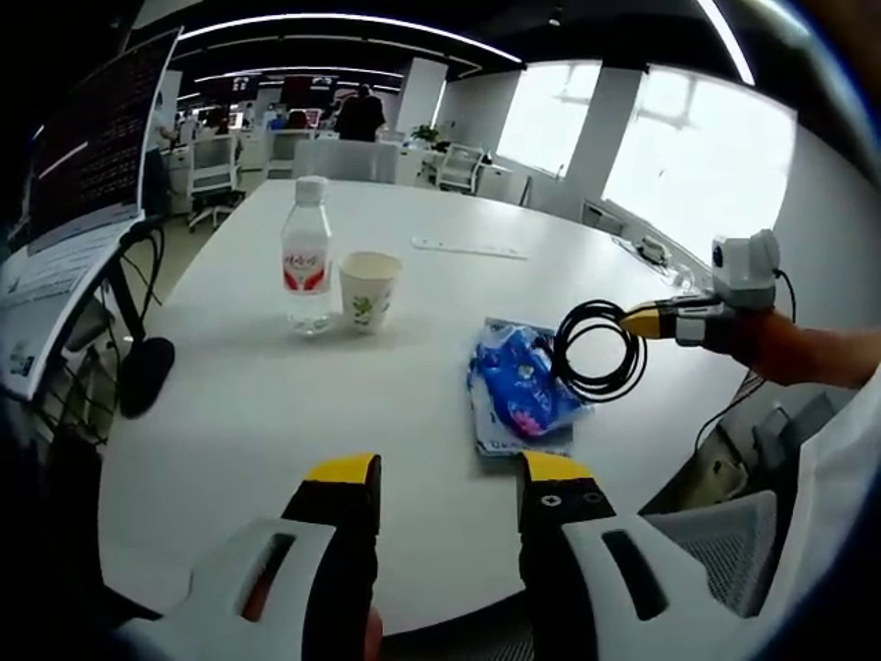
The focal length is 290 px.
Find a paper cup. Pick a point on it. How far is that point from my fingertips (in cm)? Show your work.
Where the fingertips would meet: at (443, 440), depth ≈ 12.4 cm
Paper cup: at (370, 289), depth ≈ 29.6 cm
Ahead = object depth − fingertip depth = 29.6 − 12.4 = 17.2 cm
Right of the fingertips ≈ -8.0 cm
Down from the fingertips ≈ -9.1 cm
Straight-line distance = √(ahead² + right² + down²) = √(17.2² + (-8.0)² + (-9.1)²) = 21.0 cm
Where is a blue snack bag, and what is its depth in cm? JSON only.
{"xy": [512, 386], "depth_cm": 29.8}
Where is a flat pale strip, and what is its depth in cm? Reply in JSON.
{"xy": [468, 249], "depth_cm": 62.8}
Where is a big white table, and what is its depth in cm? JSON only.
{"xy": [248, 400], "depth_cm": 22.1}
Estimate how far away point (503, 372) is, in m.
0.314
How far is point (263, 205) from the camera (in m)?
0.602
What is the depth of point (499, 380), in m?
0.305
